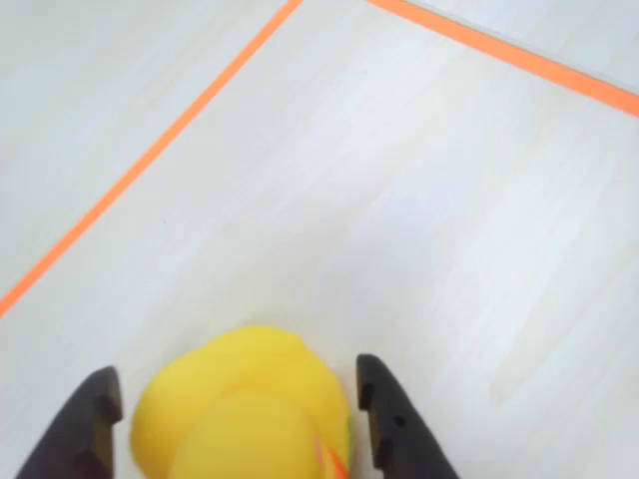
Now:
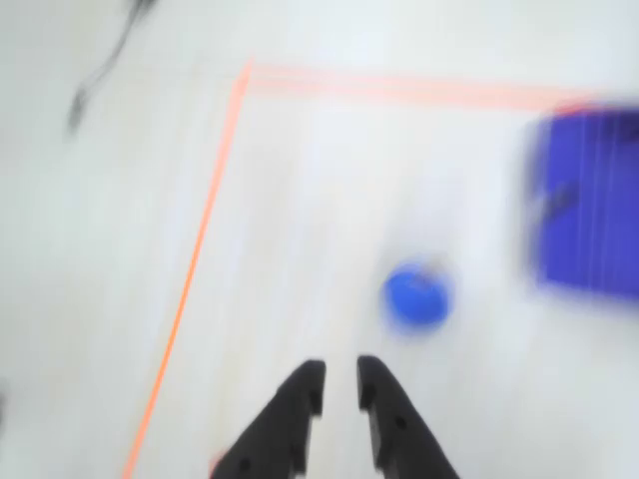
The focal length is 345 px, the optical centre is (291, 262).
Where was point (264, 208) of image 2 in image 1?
[276, 206]
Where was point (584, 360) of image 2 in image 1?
out of view
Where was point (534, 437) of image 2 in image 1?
out of view
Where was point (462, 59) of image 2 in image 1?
out of view
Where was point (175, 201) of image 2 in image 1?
[117, 129]
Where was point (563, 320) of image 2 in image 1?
out of view
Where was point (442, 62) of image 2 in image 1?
out of view
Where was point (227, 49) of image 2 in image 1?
out of view
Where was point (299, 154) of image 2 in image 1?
[387, 134]
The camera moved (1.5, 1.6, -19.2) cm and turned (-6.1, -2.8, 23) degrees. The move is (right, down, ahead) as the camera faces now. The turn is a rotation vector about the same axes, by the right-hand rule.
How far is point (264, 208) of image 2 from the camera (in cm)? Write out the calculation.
In image 1: (276, 206)
Lens distortion: small
Corrected for the turn = (276, 206) rotated by (6.1, 2.8, -23) degrees = (264, 176)
Shift in y = 176 - 208 = -32 px
Pixels from centre = 176 - 262 = -86 px
Depth = (focal length * move down - pixels from centre * move ahead) / shift = (345 * 1.6 - (-86) * (-19.2)) / (-32) = (552 - 1651.2) / (-32) = -1099.2 / (-32) = 34.4 cm
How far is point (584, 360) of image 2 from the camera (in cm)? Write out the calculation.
In image 1: out of view, so can't triangulate
Estimated depth: about 21.5 cm
